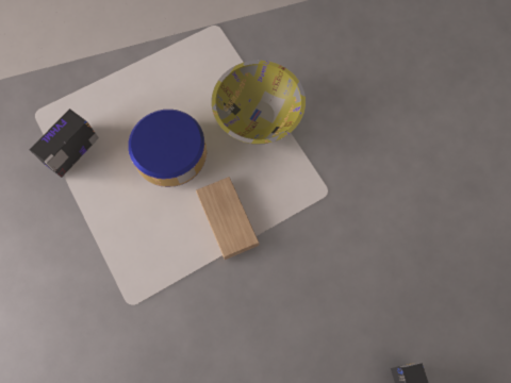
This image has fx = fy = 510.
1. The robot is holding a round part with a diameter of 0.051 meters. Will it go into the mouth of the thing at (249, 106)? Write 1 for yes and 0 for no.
1
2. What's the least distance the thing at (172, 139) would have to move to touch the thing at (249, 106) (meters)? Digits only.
0.019
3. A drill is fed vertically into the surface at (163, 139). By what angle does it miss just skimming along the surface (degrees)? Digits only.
90
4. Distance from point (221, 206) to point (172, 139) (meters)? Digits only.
0.092
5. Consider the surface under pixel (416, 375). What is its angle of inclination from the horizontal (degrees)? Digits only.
0
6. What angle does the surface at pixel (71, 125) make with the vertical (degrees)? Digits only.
90
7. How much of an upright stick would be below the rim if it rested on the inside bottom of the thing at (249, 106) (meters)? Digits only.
0.034
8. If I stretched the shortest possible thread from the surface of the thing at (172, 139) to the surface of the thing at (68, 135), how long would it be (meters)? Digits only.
0.046
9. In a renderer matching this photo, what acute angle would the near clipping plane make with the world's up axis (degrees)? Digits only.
71
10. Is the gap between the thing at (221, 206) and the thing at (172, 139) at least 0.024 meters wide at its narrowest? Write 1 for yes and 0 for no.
0
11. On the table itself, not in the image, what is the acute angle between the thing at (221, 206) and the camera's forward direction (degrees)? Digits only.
23
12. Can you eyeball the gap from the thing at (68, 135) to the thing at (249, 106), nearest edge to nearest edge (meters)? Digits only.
0.137
